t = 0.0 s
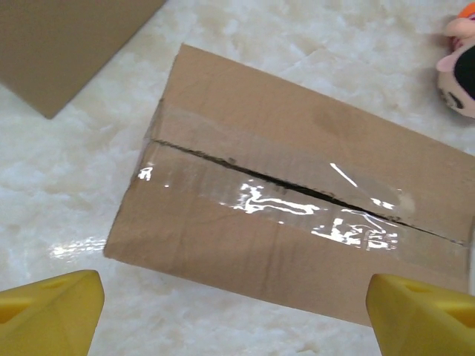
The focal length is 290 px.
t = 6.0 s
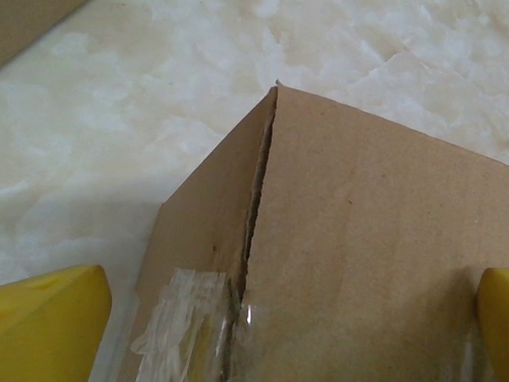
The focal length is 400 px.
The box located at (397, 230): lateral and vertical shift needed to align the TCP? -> Shift 24 mm right and 13 mm up.
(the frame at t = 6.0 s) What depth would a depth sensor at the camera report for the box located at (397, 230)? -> It's about 92 mm away.
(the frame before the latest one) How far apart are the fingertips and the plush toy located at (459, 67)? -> 426 mm, roughly.
